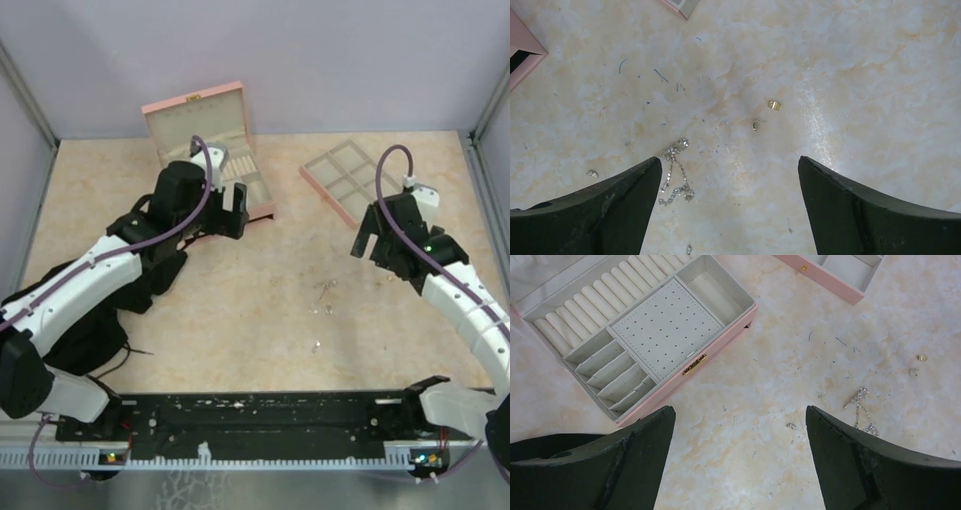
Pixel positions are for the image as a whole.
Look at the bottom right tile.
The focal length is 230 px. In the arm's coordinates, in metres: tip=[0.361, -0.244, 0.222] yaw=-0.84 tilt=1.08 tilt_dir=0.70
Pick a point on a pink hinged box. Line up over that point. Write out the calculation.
Pink hinged box: at (659, 329)
Going straight down, the gripper lands at: (729, 423)
Offset right in the image ≈ -0.092 m
Offset up in the image ≈ 0.112 m
Image right, in the arm's axes = (cos(yaw), sin(yaw)) = (cos(-0.84), sin(-0.84)) = (0.667, -0.745)
Image up, in the arm's axes = (-sin(yaw), cos(yaw)) = (0.745, 0.667)
Move = offset right × image right + offset up × image up = -0.092 × (0.667, -0.745) + 0.112 × (0.745, 0.667) = (0.022, 0.143) m
Target = tip + move = (0.361, -0.244) + (0.022, 0.143) = (0.383, -0.101) m
Length of the move = √(0.022² + 0.143²) = 0.145 m
Lined up before moving (within 0.02 m)? 0.145 ≥ 0.02, so no
